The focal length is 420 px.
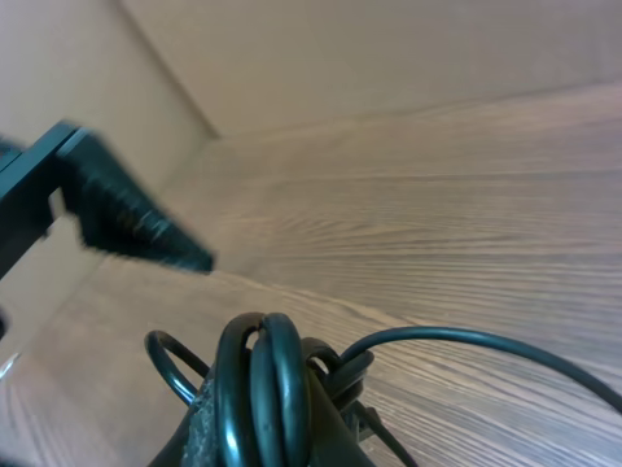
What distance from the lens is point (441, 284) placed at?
17.86 inches

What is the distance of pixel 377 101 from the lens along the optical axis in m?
0.74

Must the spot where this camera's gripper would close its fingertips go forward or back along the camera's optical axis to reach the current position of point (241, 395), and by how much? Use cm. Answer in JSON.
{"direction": "back", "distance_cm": 2.2}

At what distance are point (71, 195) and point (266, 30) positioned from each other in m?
0.67

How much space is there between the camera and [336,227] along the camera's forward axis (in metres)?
0.60

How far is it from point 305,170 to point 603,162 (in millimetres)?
432

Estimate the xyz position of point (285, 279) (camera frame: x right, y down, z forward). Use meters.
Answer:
(-0.036, 0.063, 0.580)

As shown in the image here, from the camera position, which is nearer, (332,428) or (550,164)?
(332,428)

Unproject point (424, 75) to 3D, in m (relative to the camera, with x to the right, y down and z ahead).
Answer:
(0.173, -0.243, 0.660)

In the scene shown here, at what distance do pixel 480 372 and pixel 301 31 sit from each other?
59.8 centimetres

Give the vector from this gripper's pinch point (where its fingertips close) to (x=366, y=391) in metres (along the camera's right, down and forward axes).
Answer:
(0.060, 0.118, 0.318)

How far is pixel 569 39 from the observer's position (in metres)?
0.53

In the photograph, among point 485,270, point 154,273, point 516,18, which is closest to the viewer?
point 485,270

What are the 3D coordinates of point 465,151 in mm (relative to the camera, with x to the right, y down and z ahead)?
(206, -111, 579)

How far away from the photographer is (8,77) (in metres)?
0.81

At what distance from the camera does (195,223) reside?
2.713 ft

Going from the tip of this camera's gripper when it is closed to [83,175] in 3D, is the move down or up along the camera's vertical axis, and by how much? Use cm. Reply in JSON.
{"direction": "up", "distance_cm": 5.8}

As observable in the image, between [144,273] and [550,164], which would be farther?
[144,273]

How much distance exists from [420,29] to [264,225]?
373 millimetres

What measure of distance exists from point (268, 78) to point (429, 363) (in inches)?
25.41

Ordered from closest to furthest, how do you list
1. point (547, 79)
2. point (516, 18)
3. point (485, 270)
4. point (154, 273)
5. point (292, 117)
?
1. point (485, 270)
2. point (516, 18)
3. point (547, 79)
4. point (154, 273)
5. point (292, 117)

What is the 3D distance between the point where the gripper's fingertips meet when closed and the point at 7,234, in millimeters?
129

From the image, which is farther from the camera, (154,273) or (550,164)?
(154,273)

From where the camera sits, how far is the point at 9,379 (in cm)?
77.5

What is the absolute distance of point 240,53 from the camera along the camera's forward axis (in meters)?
0.83

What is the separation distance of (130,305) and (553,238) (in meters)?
0.66

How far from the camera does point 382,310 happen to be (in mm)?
467
